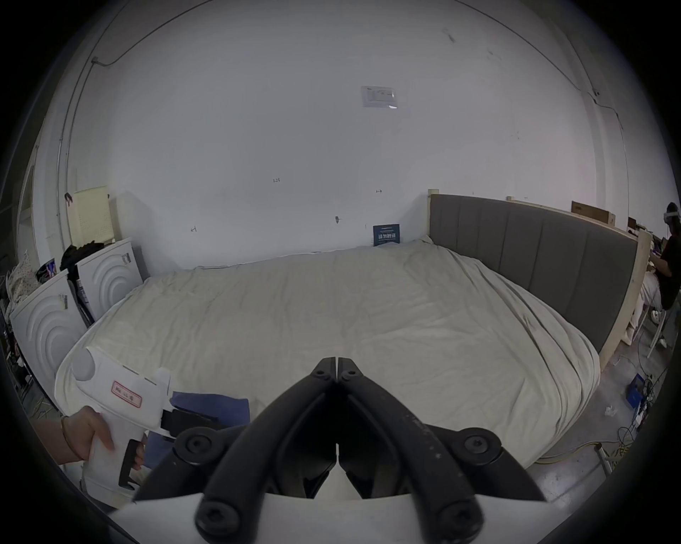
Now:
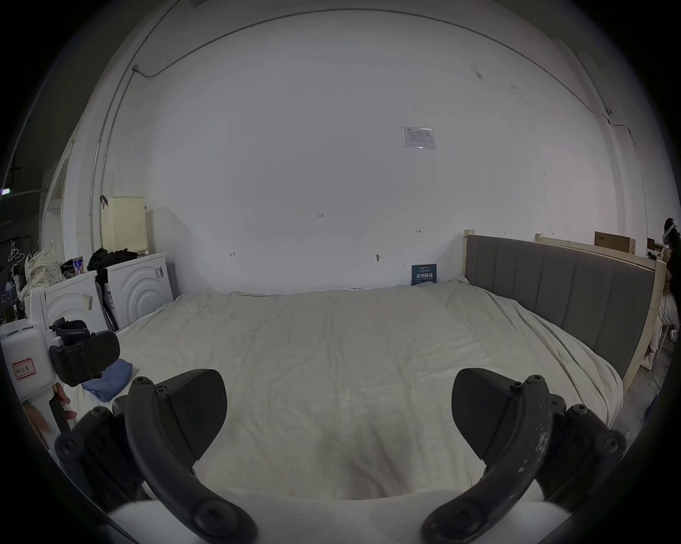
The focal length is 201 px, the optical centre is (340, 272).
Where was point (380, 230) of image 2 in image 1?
[338, 191]
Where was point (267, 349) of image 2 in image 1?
[220, 317]
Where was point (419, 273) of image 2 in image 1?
[381, 233]
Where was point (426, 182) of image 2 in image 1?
[386, 141]
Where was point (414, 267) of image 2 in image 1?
[376, 227]
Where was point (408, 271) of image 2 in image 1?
[370, 232]
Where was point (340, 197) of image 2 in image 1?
[296, 161]
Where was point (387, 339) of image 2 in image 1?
[336, 300]
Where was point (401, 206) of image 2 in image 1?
[360, 166]
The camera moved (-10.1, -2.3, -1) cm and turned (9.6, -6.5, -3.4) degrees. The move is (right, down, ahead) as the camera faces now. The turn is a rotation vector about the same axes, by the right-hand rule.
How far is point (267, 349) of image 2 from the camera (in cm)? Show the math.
In image 1: (220, 317)
Lens distortion: too large to triangulate
Estimated depth ~ 59.4 cm
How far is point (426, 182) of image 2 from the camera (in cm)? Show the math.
In image 1: (386, 141)
Lens distortion: too large to triangulate
Estimated depth ~ 113.0 cm
